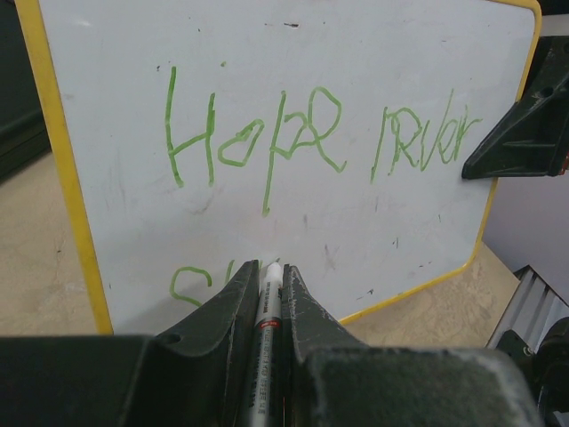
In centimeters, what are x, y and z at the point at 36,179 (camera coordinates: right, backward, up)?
(-26.5, -35.8, 3.8)

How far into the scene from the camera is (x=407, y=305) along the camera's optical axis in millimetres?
482

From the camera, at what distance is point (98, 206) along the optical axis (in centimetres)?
13.4

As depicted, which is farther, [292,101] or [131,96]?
[292,101]

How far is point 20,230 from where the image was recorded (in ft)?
1.061

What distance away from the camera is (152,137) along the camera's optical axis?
136 mm

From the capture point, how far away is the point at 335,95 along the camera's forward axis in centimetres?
17.3

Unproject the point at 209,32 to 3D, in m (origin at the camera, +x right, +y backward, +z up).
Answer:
(-0.031, -0.133, 0.071)

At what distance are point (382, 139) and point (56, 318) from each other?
303 millimetres

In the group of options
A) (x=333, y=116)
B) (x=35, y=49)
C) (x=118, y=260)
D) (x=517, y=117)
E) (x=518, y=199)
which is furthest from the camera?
(x=518, y=199)

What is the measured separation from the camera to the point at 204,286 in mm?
173

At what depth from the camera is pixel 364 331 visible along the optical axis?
42.4 cm

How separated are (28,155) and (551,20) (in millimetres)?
490

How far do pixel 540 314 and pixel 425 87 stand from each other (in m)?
0.590

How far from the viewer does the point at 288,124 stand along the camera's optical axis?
16.5cm

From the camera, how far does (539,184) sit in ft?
1.967

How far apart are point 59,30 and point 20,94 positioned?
0.304m

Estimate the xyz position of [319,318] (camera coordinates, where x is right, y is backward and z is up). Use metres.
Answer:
(0.008, -0.090, -0.026)

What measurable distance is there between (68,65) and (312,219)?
0.423 feet

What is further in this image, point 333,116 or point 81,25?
point 333,116

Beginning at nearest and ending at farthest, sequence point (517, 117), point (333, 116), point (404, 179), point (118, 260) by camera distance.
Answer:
1. point (118, 260)
2. point (333, 116)
3. point (404, 179)
4. point (517, 117)

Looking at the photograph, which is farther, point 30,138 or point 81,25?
point 30,138

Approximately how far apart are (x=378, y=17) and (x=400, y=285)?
18.4 centimetres
